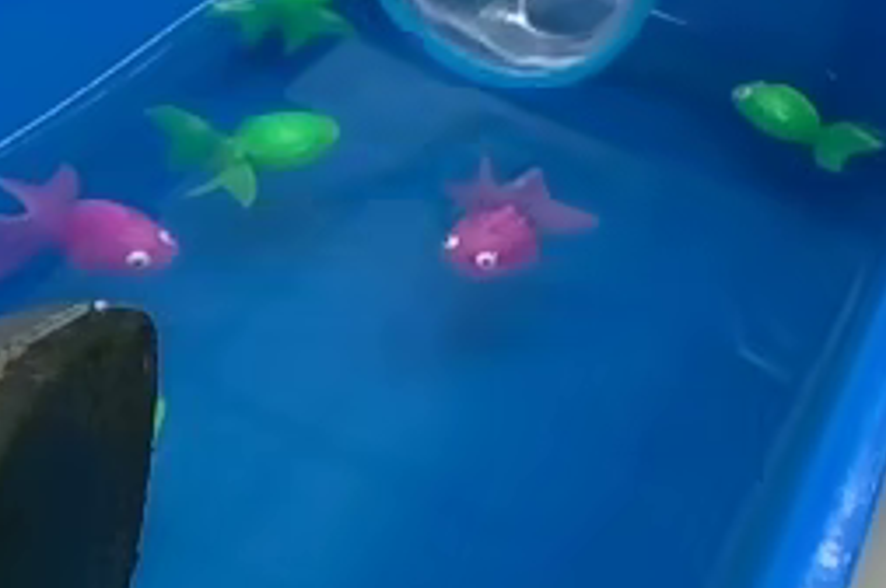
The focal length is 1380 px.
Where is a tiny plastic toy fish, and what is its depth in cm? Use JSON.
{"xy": [292, 5], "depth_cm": 33.7}
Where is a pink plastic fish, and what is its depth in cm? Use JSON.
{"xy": [96, 232], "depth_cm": 27.6}
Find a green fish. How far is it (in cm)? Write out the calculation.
Position in the image: (782, 110)
Endpoints: (738, 91), (859, 154)
Span in the image = √((859 − 738)² + (154 − 91)²) = 136 px
True span ≈ 3.3 cm
Distance from the camera = focal length × true span ÷ span in the image = 1380 × 3.3 ÷ 136 = 33.5 cm
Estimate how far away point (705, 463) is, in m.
0.257
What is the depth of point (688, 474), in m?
0.255
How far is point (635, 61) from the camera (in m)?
0.347
